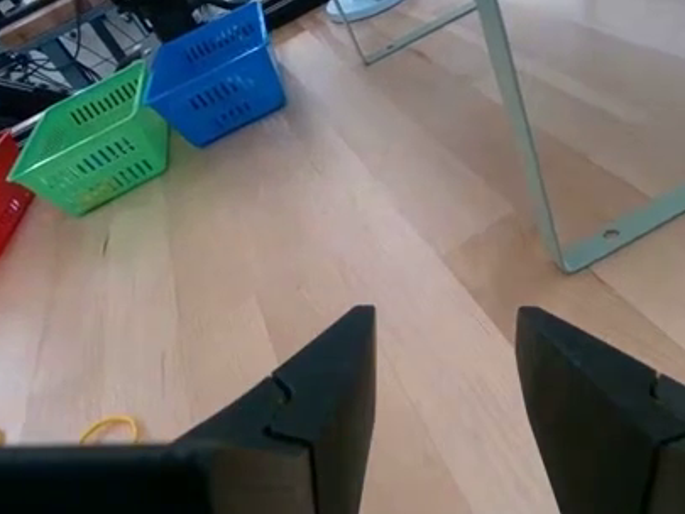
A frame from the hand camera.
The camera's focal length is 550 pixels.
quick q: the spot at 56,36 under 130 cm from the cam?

no

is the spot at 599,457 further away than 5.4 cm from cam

yes

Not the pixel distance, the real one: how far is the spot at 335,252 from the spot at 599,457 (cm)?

24.3 cm

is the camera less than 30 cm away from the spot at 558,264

yes

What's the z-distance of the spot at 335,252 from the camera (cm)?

30.8 cm

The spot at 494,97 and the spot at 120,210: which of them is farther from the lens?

the spot at 120,210

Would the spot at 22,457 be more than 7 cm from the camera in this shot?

no

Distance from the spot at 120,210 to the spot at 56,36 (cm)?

152.5 cm

